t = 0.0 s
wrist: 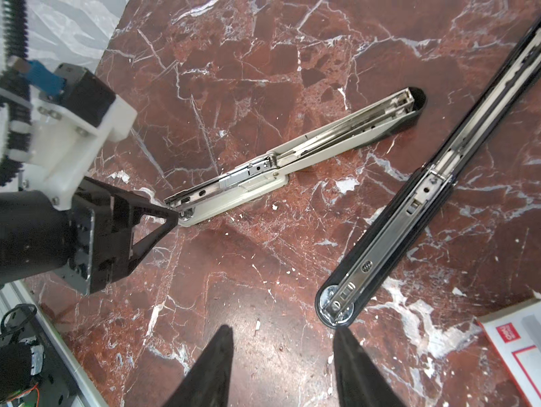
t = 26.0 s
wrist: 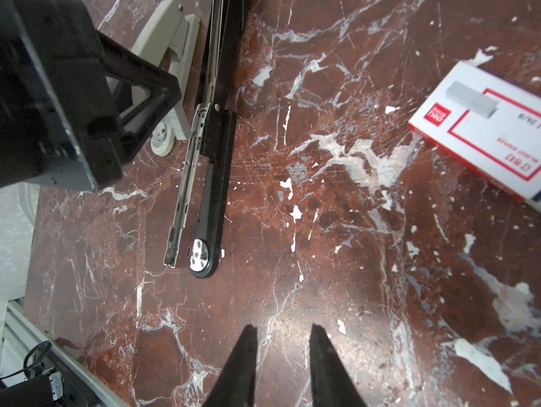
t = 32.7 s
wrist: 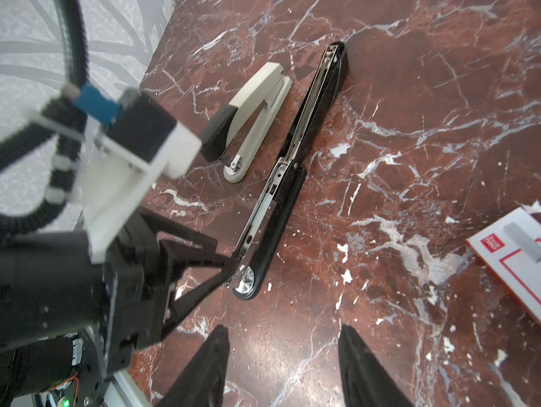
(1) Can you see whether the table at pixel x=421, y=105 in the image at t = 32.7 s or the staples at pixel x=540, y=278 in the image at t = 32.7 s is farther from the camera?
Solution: table
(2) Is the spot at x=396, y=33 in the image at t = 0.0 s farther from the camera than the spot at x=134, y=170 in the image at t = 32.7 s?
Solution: yes
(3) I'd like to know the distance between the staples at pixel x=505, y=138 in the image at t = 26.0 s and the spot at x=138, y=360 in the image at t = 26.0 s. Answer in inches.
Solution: 15
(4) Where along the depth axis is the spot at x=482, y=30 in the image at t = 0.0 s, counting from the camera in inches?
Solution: 8
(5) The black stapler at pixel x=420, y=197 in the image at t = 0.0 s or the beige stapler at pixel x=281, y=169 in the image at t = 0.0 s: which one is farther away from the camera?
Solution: beige stapler
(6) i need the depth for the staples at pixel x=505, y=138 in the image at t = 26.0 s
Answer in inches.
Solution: 4
